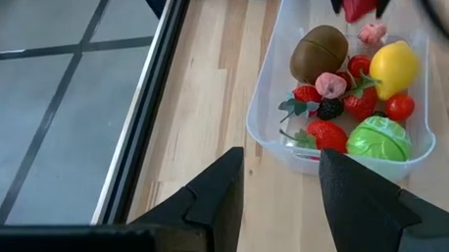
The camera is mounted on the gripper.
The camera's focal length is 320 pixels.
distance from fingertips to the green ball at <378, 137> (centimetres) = 15.6
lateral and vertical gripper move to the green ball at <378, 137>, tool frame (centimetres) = right 8.1; down 4.8
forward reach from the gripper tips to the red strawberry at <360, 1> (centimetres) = 16.8
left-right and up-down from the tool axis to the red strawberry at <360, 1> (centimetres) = right 6.9; up 5.0
